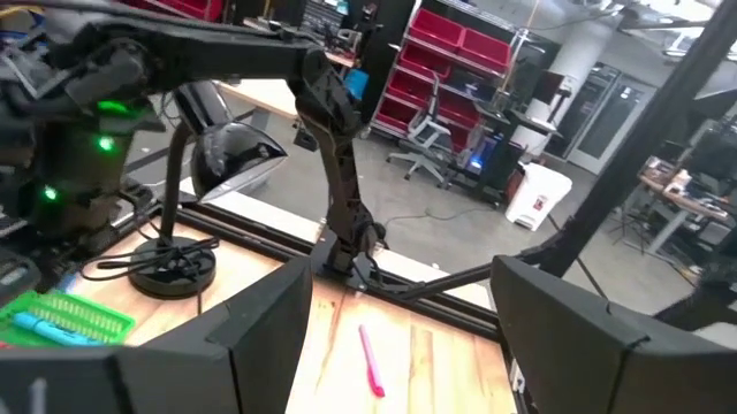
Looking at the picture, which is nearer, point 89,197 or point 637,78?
point 89,197

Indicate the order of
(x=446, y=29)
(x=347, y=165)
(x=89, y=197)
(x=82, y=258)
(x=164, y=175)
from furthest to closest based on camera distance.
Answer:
(x=446, y=29), (x=164, y=175), (x=347, y=165), (x=82, y=258), (x=89, y=197)

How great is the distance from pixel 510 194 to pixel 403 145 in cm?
134.5

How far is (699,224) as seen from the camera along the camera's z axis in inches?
181.06

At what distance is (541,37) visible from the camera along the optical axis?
4.643m

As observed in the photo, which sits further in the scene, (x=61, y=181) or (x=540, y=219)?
(x=540, y=219)

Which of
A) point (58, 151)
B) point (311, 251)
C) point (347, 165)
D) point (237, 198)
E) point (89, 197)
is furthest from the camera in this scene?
point (237, 198)

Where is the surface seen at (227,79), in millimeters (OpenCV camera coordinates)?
(-131, -119, 337)

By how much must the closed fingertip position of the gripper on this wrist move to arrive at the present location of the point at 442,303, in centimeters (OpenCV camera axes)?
(14.0, 17.6, 67.6)

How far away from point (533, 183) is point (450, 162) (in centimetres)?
94.0

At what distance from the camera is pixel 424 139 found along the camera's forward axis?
4257 millimetres

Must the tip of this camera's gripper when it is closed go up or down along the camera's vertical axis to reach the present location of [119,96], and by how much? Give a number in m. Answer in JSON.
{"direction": "up", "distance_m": 0.099}

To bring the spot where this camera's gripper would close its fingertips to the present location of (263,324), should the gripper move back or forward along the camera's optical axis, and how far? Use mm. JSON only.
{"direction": "back", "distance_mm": 40}

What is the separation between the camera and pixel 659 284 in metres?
3.923

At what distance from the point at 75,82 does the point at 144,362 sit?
28.4 centimetres

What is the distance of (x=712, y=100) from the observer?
393.2cm

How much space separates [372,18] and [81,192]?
4.351 meters

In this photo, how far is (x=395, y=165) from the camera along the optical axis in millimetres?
4213

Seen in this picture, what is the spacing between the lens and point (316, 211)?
269.9 centimetres

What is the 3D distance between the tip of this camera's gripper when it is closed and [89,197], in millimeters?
301

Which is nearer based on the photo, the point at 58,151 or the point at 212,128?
the point at 58,151

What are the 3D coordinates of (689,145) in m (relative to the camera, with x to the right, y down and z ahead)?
(3.862, -0.792, 4.485)

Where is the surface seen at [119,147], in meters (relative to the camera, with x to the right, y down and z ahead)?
(-0.197, -0.049, 0.288)

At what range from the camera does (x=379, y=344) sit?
2.096ft

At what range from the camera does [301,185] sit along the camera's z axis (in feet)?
9.696

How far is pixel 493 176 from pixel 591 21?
7.960ft

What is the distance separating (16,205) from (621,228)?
6.032 m
